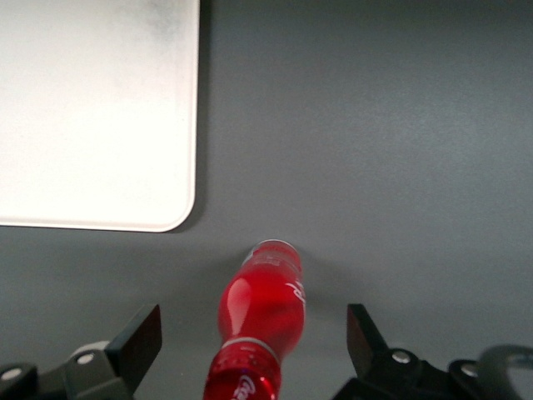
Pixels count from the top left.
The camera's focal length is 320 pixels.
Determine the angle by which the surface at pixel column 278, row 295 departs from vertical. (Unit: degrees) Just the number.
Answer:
17
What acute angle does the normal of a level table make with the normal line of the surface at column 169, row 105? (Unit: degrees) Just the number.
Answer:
1
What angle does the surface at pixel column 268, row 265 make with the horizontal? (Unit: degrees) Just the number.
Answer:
88
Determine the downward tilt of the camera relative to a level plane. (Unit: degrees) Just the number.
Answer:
86
